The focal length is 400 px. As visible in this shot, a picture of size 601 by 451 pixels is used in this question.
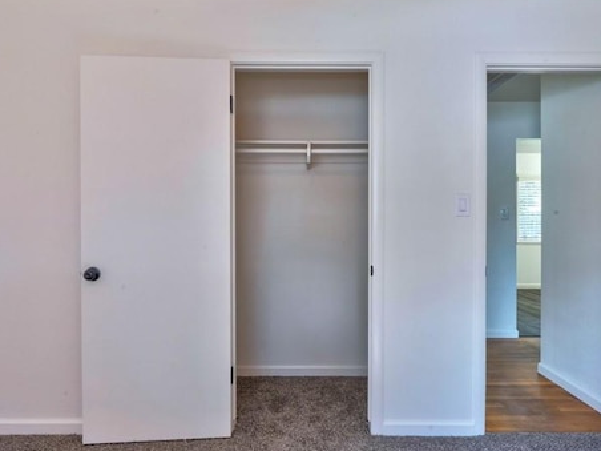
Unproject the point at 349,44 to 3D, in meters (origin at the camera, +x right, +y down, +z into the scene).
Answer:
(0.27, -1.00, 2.24)

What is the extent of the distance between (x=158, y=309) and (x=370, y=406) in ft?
4.22

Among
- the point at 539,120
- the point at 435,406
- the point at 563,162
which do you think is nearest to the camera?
the point at 435,406

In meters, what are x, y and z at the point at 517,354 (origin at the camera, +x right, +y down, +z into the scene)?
(2.00, 1.19, 3.50)

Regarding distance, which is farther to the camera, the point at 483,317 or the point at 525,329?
the point at 525,329

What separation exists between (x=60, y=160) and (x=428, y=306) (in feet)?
7.23

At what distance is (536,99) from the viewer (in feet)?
13.3

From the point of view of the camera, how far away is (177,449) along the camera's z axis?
2026 millimetres

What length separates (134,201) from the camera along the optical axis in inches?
84.1

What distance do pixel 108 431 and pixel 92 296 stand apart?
73cm

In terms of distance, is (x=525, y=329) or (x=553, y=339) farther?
(x=525, y=329)

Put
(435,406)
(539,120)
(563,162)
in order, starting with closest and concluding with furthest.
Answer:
1. (435,406)
2. (563,162)
3. (539,120)

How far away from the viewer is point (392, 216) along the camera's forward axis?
2.19 meters

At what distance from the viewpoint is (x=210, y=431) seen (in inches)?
83.3

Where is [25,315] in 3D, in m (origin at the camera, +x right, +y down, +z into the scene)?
(-1.53, 0.51, 2.26)

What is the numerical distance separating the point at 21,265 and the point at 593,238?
3500mm

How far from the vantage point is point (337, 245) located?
10.2 feet

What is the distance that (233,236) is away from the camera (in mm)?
2233

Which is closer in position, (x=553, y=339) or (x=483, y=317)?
(x=483, y=317)

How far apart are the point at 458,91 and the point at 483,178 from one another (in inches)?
19.8

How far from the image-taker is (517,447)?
1.98 meters

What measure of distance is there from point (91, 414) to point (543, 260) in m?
3.30

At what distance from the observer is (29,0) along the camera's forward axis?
2.30 m
